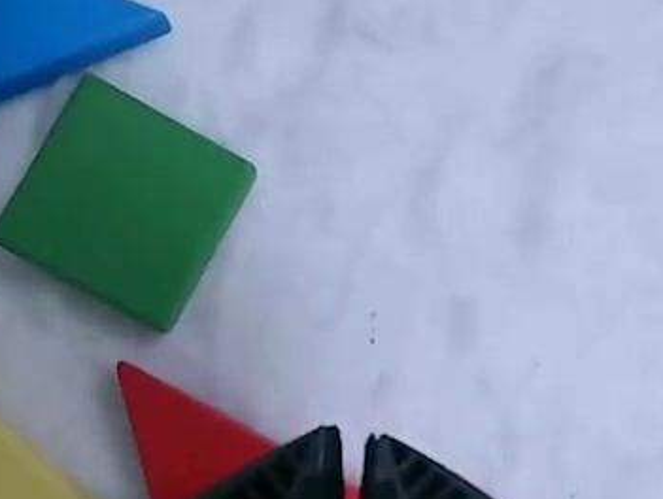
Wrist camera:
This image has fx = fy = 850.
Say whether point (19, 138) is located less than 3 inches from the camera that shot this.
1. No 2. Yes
1
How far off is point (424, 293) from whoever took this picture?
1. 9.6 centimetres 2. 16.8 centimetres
2
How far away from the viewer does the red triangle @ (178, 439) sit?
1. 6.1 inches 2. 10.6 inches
1
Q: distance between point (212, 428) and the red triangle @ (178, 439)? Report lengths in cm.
0.6 centimetres
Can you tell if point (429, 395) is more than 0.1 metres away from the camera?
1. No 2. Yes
2
